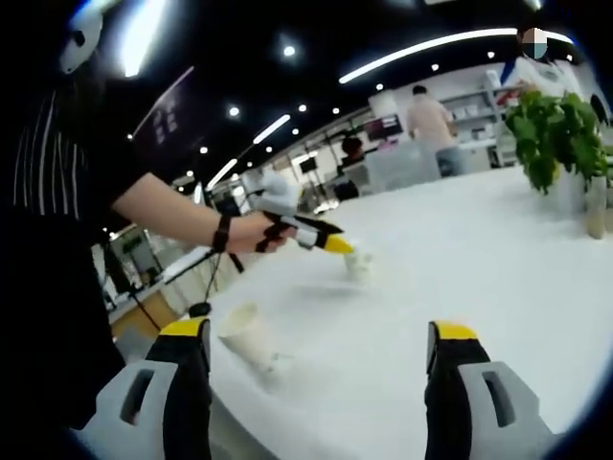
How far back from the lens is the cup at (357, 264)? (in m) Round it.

Roughly 0.39 m.

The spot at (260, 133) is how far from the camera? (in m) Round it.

It's about 4.55 m away.

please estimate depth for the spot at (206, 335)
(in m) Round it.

I'd estimate 0.09 m.

